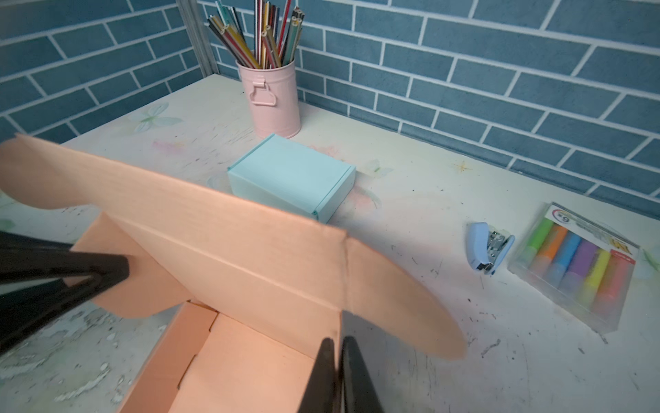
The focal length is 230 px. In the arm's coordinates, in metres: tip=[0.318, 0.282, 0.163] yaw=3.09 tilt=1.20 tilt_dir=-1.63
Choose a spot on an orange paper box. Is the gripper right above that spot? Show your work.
Orange paper box: pixel (223, 244)
Going straight down, the gripper lands at: (332, 398)
Gap right in the image ≈ -0.045 m
Gap up in the image ≈ 0.032 m
Image right, in the arm's axes = (cos(yaw), sin(yaw)) = (cos(3.09), sin(3.09)) = (-0.999, 0.052)
Image up, in the arm's axes = (-sin(yaw), cos(yaw)) = (-0.052, -0.999)
Move = gap right × image right + gap up × image up = -0.045 × (-0.999, 0.052) + 0.032 × (-0.052, -0.999) = (0.043, -0.034) m
New position = tip + move = (0.318, 0.282) + (0.043, -0.034) = (0.361, 0.248) m
Distance to move = √(0.043² + (-0.034)²) = 0.055 m
Lined up (within 0.02 m)? 0.055 ≥ 0.02, so no
